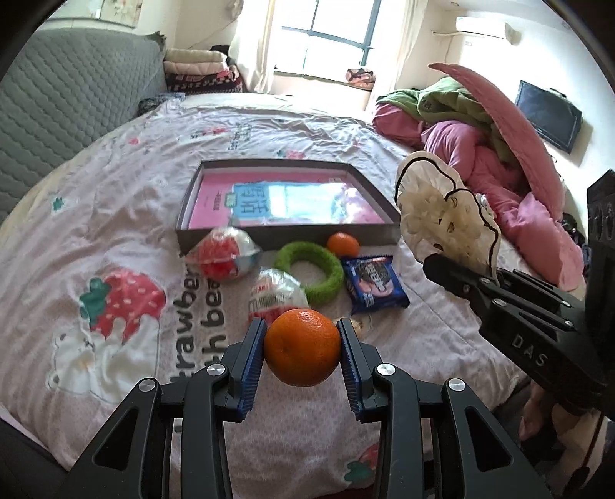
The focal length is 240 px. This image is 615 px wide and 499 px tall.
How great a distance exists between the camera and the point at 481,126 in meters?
0.574

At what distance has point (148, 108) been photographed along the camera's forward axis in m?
0.873

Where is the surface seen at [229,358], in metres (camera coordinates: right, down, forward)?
(-0.030, 0.038, 0.087)

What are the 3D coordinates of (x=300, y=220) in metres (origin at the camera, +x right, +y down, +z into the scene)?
(-0.006, -0.060, 0.330)

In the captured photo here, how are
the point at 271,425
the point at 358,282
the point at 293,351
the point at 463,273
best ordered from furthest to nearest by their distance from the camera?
the point at 358,282 > the point at 271,425 > the point at 463,273 > the point at 293,351

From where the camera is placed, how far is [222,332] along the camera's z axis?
198 mm

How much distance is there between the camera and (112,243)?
0.247 metres

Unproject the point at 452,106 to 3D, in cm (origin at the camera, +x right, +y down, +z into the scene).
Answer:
(58.0, -61.5, 63.9)

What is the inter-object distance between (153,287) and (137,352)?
7.1 centimetres

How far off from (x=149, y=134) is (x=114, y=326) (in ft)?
2.088

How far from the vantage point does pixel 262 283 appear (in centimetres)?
19.1

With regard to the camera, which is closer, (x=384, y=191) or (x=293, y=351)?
(x=293, y=351)

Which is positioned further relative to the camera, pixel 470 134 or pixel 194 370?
pixel 470 134

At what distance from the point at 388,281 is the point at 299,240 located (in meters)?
0.114

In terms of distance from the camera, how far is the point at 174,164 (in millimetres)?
403

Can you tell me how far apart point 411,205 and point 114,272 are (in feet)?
0.961

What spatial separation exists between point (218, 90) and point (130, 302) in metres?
1.970

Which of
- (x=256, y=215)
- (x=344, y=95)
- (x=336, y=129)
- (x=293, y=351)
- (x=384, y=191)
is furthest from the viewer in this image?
(x=344, y=95)

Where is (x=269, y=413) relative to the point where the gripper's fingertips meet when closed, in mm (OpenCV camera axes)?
(-26, 81, 25)

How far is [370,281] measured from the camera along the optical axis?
24.1 centimetres

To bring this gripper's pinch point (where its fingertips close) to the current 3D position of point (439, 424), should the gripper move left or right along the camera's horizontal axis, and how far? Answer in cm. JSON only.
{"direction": "right", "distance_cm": 4.7}

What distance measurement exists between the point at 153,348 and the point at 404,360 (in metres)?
0.230

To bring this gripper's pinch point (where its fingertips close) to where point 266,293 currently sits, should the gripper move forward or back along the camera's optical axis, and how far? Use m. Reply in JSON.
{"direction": "forward", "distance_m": 0.053}

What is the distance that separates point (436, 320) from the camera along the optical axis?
241mm

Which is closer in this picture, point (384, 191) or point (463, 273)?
point (463, 273)

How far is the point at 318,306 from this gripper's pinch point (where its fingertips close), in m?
0.104

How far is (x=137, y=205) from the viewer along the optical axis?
0.971 feet
